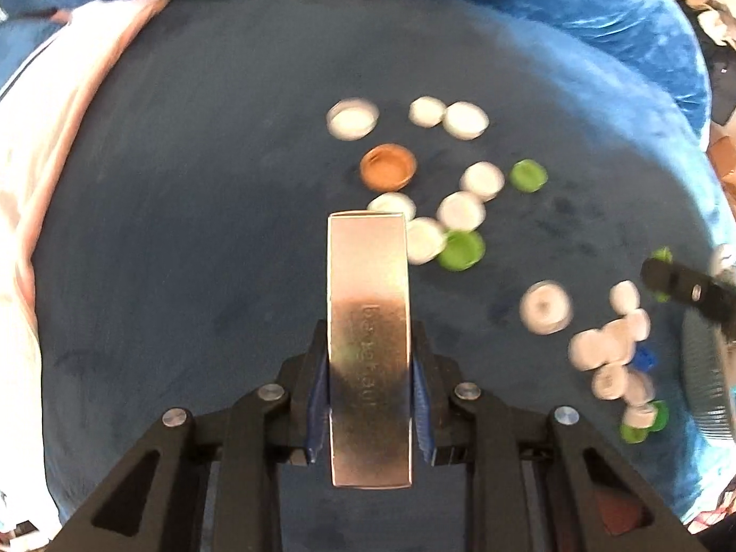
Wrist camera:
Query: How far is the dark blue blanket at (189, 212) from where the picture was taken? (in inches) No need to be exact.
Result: 9 in.
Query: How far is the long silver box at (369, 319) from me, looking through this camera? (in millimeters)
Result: 97 mm.
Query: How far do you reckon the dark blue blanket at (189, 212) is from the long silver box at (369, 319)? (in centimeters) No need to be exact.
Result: 20 cm.
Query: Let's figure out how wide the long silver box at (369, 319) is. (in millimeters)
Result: 25 mm.
